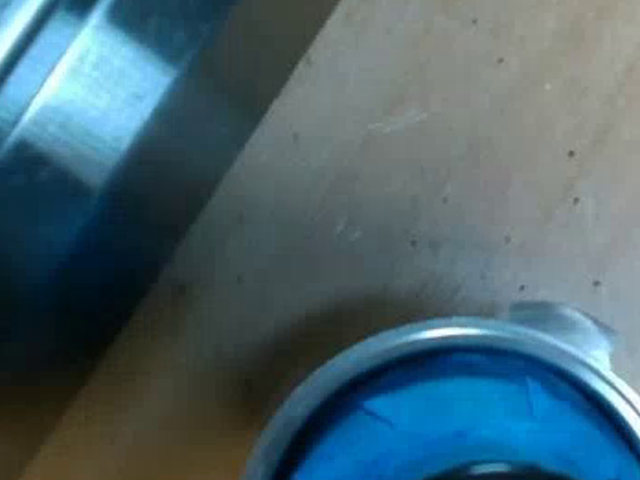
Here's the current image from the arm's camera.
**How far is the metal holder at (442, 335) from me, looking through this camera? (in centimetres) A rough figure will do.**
14 centimetres

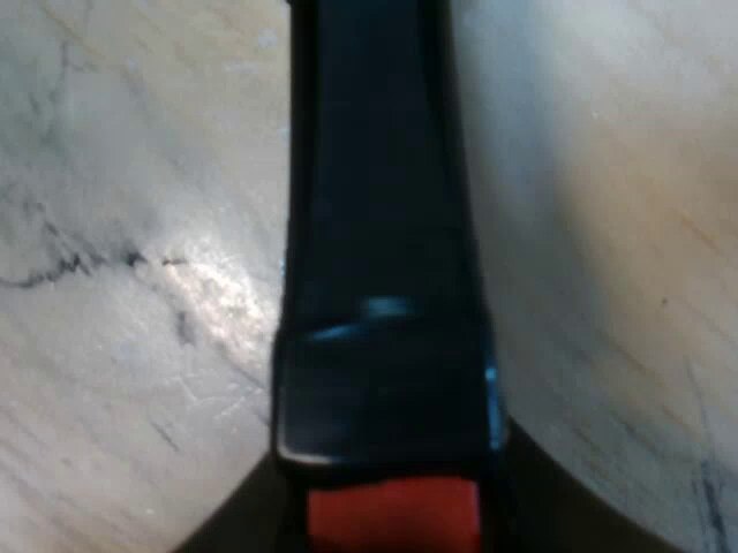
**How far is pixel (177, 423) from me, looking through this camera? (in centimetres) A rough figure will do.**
13 centimetres

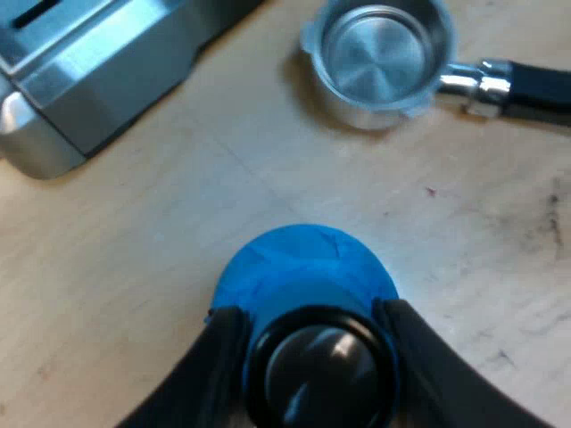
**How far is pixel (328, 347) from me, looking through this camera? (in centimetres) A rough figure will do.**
9 centimetres

